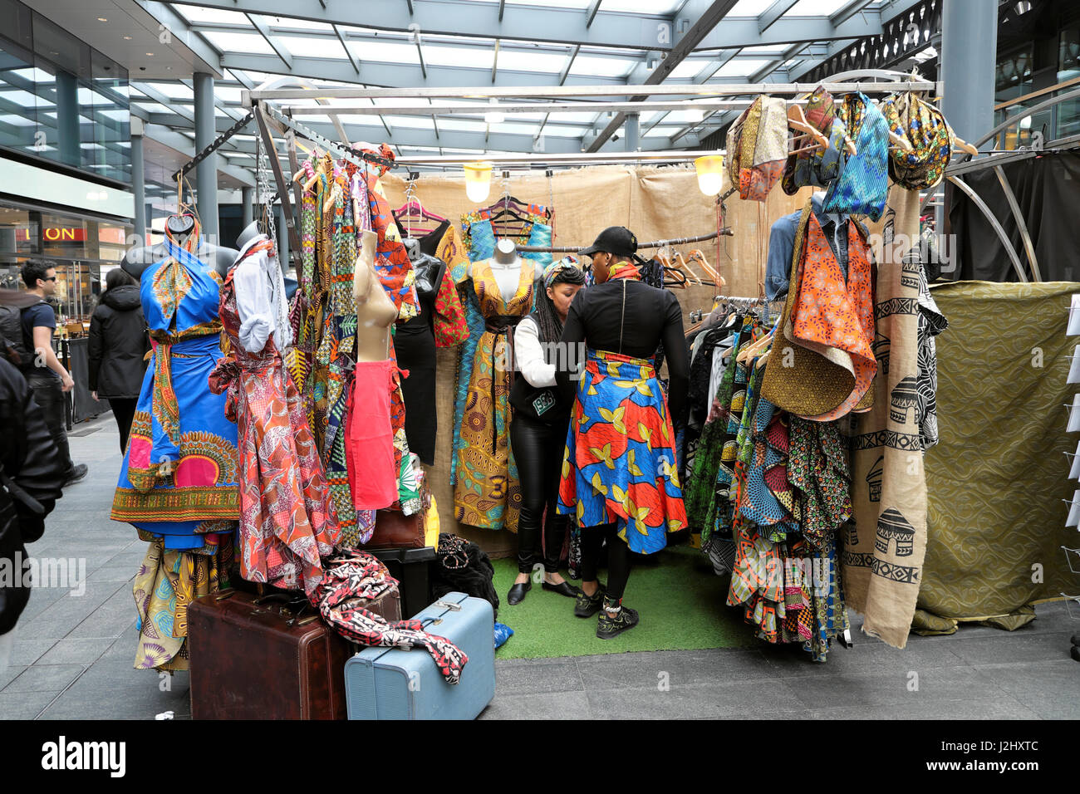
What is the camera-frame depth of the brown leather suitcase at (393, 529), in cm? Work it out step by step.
Edge pixels: (363, 546), (424, 546)
True size across the view ≈ 24.5 cm
Apparent size = 424 − 363 = 61 px
Focal length ≈ 720 px
Depth = focal length × true size / apparent size = 720 × 24.5 / 61 = 289.2 cm
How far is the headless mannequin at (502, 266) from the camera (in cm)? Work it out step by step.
Edge pixels: (503, 238), (508, 302)
True size across the view ≈ 36.4 cm
Apparent size = √((508 − 503)² + (302 − 238)²) = 64 px
Depth = focal length × true size / apparent size = 720 × 36.4 / 64 = 409.5 cm
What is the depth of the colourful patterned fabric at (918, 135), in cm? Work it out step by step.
Edge pixels: (914, 93), (914, 190)
True size across the view ≈ 33.9 cm
Apparent size = 190 − 93 = 97 px
Depth = focal length × true size / apparent size = 720 × 33.9 / 97 = 251.6 cm
